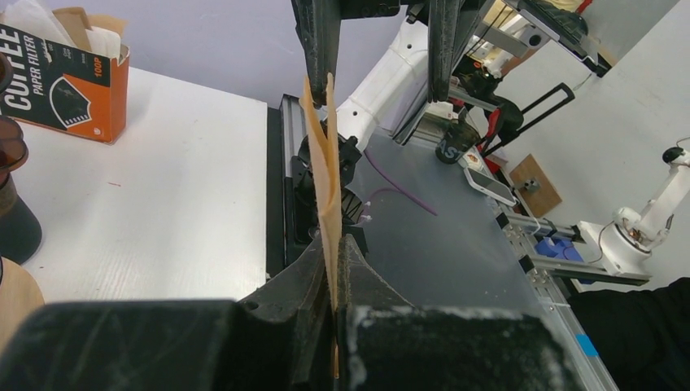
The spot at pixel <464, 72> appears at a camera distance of 145 centimeters.
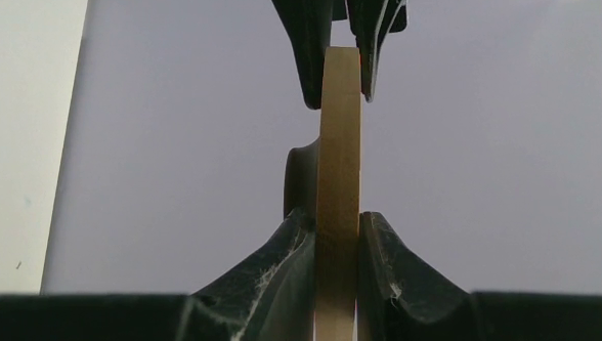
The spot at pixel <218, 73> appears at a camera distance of 80 centimeters.
